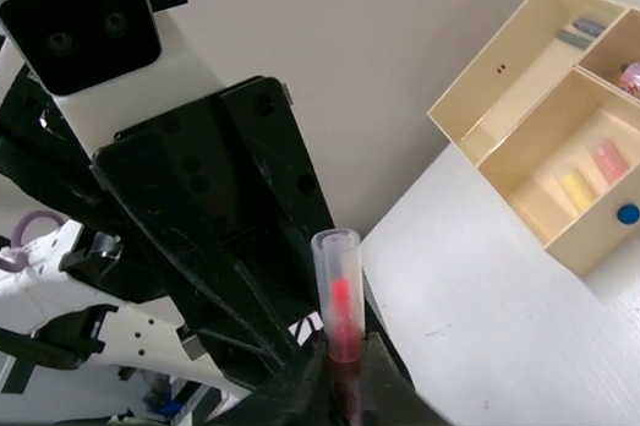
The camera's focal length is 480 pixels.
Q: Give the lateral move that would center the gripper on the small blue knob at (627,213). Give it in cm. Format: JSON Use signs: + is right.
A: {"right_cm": 24.5}
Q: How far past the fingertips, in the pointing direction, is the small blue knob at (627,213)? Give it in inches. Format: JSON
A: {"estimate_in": 9.8}
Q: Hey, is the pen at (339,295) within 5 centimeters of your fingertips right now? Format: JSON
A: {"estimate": true}
